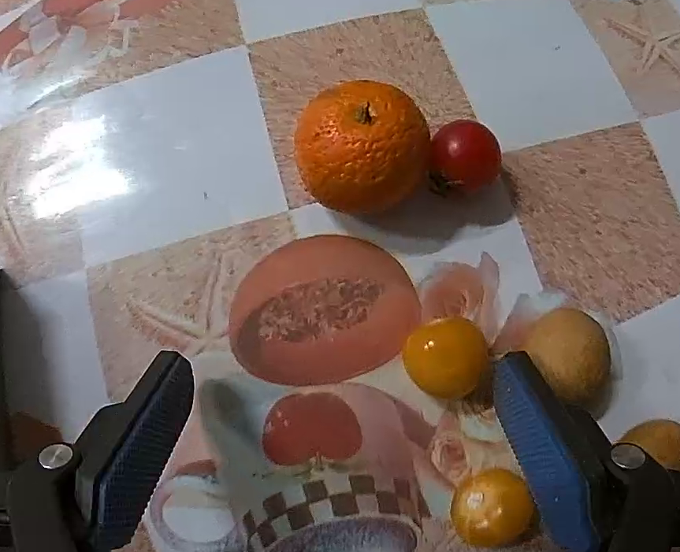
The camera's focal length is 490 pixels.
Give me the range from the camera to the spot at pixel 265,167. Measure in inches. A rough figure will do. Roughly 6 in from the viewpoint.
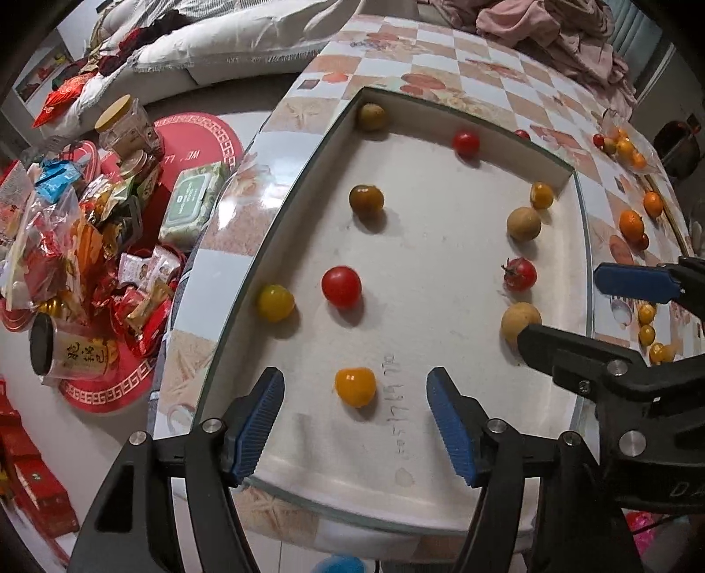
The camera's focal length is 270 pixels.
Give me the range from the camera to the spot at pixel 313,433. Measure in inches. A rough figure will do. Roughly 6 in from the viewpoint.
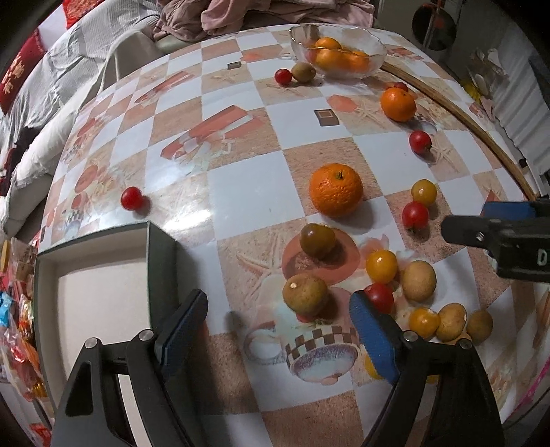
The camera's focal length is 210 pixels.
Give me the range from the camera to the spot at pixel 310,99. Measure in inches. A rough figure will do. Roughly 7 in from the viewpoint.
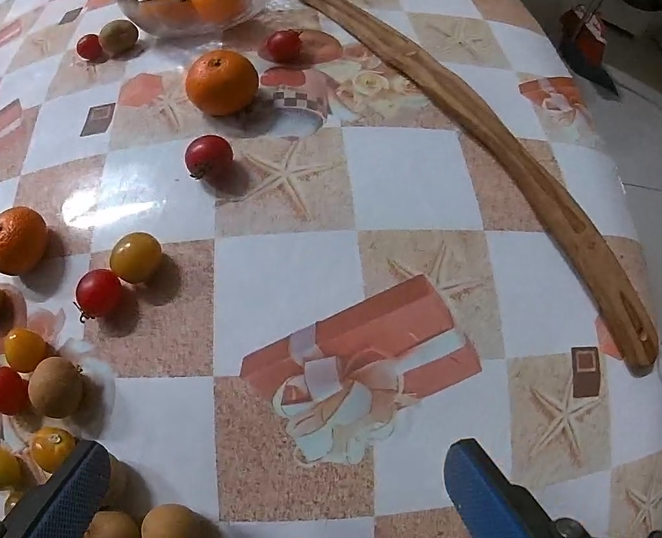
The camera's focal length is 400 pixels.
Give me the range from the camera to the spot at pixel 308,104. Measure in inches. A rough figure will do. Roughly 8 in from the viewpoint.
